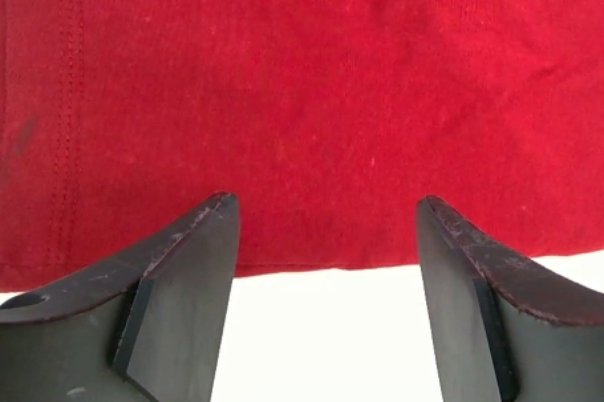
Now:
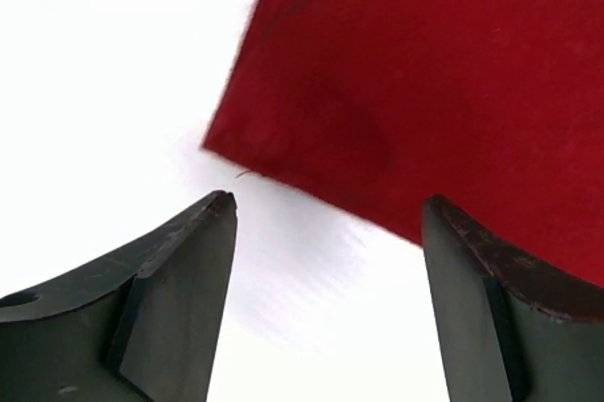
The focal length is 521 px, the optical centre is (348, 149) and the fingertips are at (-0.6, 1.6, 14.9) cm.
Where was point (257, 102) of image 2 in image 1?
[23, 229]
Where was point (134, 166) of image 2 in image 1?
out of view
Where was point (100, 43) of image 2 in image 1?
out of view
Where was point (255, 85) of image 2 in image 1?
[14, 219]
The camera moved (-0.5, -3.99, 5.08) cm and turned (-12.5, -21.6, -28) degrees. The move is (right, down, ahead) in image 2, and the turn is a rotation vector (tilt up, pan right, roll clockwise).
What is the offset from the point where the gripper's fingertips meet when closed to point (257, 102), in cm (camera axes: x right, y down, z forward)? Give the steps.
In image 1: (23, 229)
Lens distortion: small
Without the rotation = (23, 229) rotated by (12.5, 21.6, 28) degrees = (270, 16)
Shift in y = 16 - 102 = -86 px
Pixels from centre = 16 - 149 = -133 px
Depth = (focal length * move down - pixels from centre * move ahead) / shift = (521 * (-3.99) - (-133) * 5.08) / (-86) = (-2078.79 - (-675.64)) / (-86) = -1403.15 / (-86) = 16.3 cm
Right of the camera = (x - centre x) * depth / focal length = (257 - 348) * 16.3 / 521 = -2.8 cm
Down from the camera = (y - centre y) * depth / focal length = (102 - 149) * 16.3 / 521 = -1.5 cm
Offset = (right, down, depth) - fingertips = (-2.8, -1.5, 16.3) - (-0.6, 1.6, 14.9) = (-2.2, -3.1, 1.4) cm
Is that point where the fingertips would close? no
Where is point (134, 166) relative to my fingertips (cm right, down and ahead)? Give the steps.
In image 1: out of view, so can't triangulate
Estimated depth: about 17.4 cm
Right of the camera = (x - centre x) * depth / focal length = (134 - 348) * 17.4 / 521 = -7.1 cm
Down from the camera = (y - centre y) * depth / focal length = (166 - 149) * 17.4 / 521 = 0.6 cm
Offset = (right, down, depth) - fingertips = (-7.1, 0.6, 17.4) - (-0.6, 1.6, 14.9) = (-6.5, -1.0, 2.5) cm
Is that point where the fingertips would close? no
